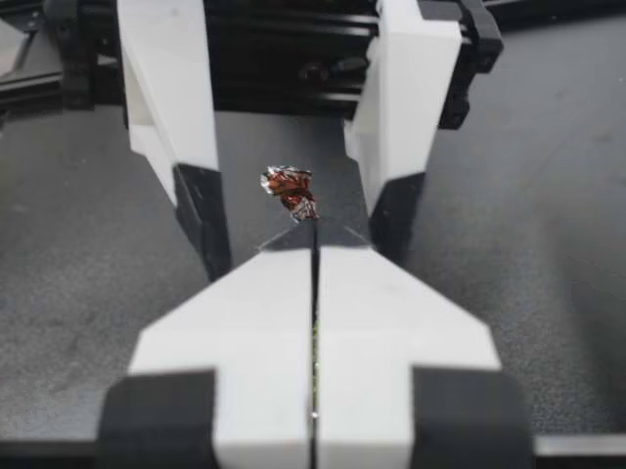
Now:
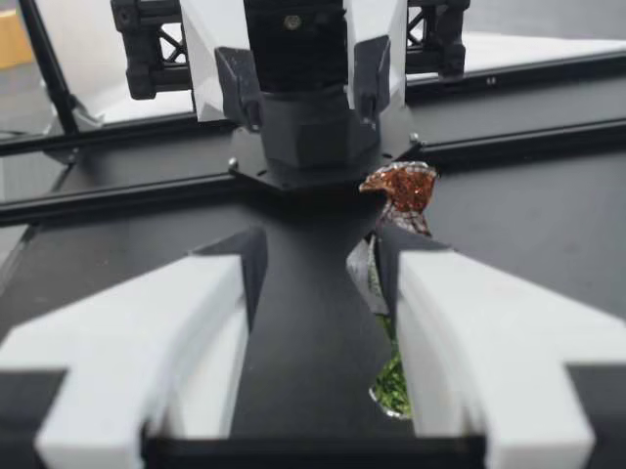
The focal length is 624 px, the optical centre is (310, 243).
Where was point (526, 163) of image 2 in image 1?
[555, 25]
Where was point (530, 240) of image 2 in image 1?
[557, 128]
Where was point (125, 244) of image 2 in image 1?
[104, 139]
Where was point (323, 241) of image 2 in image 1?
[324, 132]
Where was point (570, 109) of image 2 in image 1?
out of view
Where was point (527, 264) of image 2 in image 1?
[554, 159]
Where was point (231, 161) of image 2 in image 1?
hidden
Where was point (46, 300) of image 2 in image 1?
[25, 210]
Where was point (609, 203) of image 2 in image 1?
out of view
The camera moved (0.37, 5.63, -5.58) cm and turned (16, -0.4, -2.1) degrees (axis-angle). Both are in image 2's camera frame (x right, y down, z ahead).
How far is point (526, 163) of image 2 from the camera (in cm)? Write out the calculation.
Match in image 1: (555, 25)
Lens distortion: small
With the camera's turn undone = (555, 25) rotated by (-16, 0.4, 2.1) degrees = (551, 216)
Disparity in y = 216 - 163 = 53 px
Pixels from centre = 216 - 243 = -27 px
Depth = (focal length × move down - pixels from centre × move ahead) / disparity = (624 × 5.63 - (-27) × (-5.58)) / 53 = (3513.12 - 150.66) / 53 = 3362.46 / 53 = 63.4 cm
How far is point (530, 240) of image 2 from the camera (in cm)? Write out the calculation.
Match in image 1: (557, 128)
Lens distortion: small
With the camera's turn undone = (557, 128) rotated by (-16, 0.4, 2.1) degrees = (560, 313)
Disparity in y = 313 - 240 = 73 px
Pixels from centre = 313 - 243 = 70 px
Depth = (focal length × move down - pixels from centre × move ahead) / disparity = (624 × 5.63 - 70 × (-5.58)) / 73 = (3513.12 - (-390.6)) / 73 = 3903.72 / 73 = 53.5 cm
